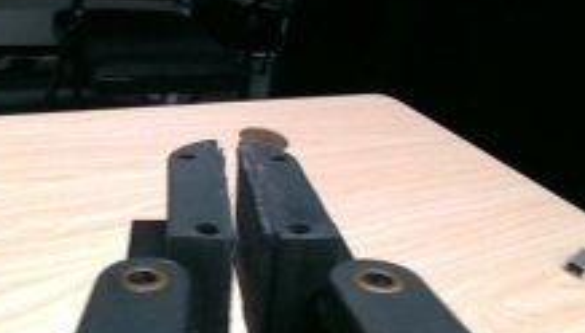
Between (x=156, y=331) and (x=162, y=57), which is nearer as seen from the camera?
(x=156, y=331)

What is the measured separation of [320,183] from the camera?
529 mm

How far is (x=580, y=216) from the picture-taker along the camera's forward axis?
0.604 m

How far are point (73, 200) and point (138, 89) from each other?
2.967 feet

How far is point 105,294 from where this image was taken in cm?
6.7

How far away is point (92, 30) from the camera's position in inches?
52.37

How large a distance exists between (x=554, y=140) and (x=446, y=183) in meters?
0.723

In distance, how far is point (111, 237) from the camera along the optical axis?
38.5 cm

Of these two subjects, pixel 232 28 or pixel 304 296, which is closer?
pixel 304 296

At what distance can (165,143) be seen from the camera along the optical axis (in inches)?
20.62

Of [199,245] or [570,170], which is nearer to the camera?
[199,245]

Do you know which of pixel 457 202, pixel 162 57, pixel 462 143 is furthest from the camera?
pixel 162 57

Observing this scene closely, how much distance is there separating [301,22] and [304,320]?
187.1 centimetres

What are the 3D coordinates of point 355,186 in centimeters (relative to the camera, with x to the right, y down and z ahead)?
(5.4, 1.9, 54.4)

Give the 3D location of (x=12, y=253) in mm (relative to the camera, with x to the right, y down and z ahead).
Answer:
(-177, 55, 344)

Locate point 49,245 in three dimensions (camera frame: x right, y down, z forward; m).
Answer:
(-0.159, 0.052, 0.361)

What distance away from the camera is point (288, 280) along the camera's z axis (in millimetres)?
83

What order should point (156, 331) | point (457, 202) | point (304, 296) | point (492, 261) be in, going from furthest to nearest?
point (457, 202) > point (492, 261) > point (304, 296) > point (156, 331)

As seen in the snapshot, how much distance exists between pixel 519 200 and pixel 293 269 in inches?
22.14

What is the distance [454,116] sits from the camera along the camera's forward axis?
1.408m

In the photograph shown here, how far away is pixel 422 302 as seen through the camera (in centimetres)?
7.2

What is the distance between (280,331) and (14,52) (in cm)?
232.8

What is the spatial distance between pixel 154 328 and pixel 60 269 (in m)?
0.314
